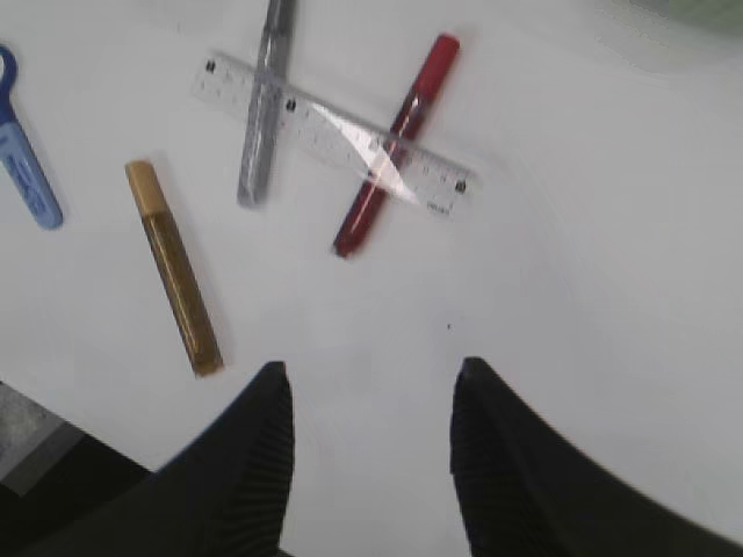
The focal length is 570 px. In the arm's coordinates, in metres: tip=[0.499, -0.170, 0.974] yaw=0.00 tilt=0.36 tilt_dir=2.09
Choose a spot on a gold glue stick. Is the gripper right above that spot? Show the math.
Gold glue stick: pixel (175, 267)
Going straight down, the gripper lands at: (425, 263)
Error right in the image ≈ -0.139 m
Error up in the image ≈ -0.004 m
Image right, in the arm's axes = (cos(yaw), sin(yaw)) = (cos(0.00), sin(0.00)) = (1.000, 0.000)
Image up, in the arm's axes = (-sin(yaw), cos(yaw)) = (0.000, 1.000)
Move = error right × image right + error up × image up = -0.139 × (1.000, 0.000) + (-0.004) × (0.000, 1.000) = (-0.139, -0.004) m
Goal = tip + move = (0.499, -0.170) + (-0.139, -0.004) = (0.360, -0.174) m
Distance to move = √((-0.139)² + (-0.004)²) = 0.139 m
Lined up (within 0.02 m)? 0.139 ≥ 0.02, so no
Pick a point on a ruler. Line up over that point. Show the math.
Ruler: pixel (331, 138)
Going straight down, the gripper lands at: (425, 263)
Error right in the image ≈ -0.050 m
Error up in the image ≈ 0.067 m
Image right, in the arm's axes = (cos(yaw), sin(yaw)) = (cos(0.00), sin(0.00)) = (1.000, 0.000)
Image up, in the arm's axes = (-sin(yaw), cos(yaw)) = (0.000, 1.000)
Move = error right × image right + error up × image up = -0.050 × (1.000, 0.000) + 0.067 × (0.000, 1.000) = (-0.050, 0.067) m
Goal = tip + move = (0.499, -0.170) + (-0.050, 0.067) = (0.449, -0.103) m
Distance to move = √((-0.050)² + 0.067²) = 0.084 m
Lined up to begin with (within 0.02 m)? 0.084 ≥ 0.02, so no
